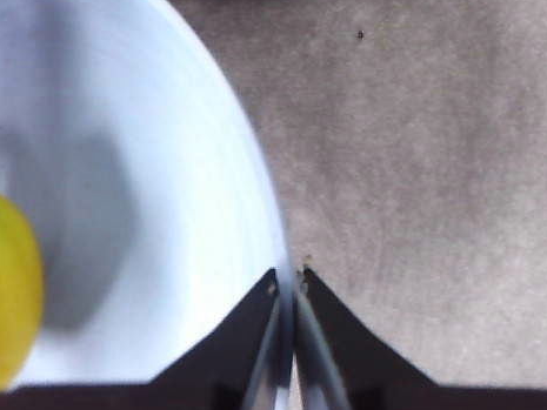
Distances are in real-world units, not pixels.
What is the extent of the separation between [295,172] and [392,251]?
60 millimetres

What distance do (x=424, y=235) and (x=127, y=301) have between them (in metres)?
0.12

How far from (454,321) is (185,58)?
151 mm

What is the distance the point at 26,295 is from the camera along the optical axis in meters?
0.19

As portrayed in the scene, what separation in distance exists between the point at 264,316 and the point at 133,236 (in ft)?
0.30

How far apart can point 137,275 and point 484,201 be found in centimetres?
13.7

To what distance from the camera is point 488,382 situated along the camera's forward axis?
0.696 feet

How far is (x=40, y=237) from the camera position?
20.2cm

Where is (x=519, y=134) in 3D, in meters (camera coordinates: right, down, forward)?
(0.097, -0.028, 0.206)

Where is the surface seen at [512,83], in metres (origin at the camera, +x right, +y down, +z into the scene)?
(0.095, -0.048, 0.207)

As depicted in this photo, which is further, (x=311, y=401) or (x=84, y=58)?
(x=84, y=58)

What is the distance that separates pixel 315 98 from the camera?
249 millimetres

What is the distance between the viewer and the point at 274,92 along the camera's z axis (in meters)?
0.26

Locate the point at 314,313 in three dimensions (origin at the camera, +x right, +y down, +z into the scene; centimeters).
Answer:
(0.8, 2.1, 10.5)

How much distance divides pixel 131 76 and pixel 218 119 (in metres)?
0.04

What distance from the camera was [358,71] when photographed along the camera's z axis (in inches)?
9.39

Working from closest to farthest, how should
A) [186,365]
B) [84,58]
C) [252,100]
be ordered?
1. [186,365]
2. [84,58]
3. [252,100]

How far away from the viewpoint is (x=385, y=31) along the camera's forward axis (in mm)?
232

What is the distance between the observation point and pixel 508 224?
208 mm

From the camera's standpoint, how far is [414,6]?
22.5 centimetres

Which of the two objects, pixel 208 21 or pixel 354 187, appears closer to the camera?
pixel 354 187

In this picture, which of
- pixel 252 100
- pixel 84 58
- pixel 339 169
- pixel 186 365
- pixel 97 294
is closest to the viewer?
pixel 186 365

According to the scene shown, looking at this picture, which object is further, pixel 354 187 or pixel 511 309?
pixel 354 187
